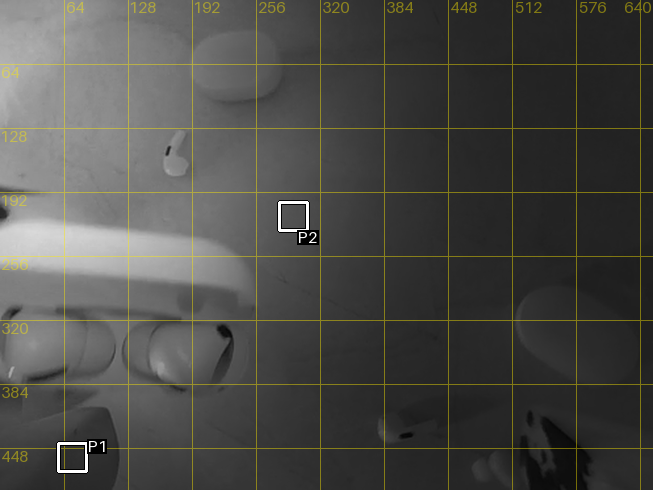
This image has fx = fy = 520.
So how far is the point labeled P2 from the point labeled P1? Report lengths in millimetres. The point labeled P2 and the point labeled P1 are 256 mm apart.
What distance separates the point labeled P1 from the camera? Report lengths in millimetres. From the lens, the point labeled P1 is about 78 mm away.
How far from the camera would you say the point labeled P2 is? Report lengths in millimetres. Relative to the camera, the point labeled P2 sits at a depth of 328 mm.
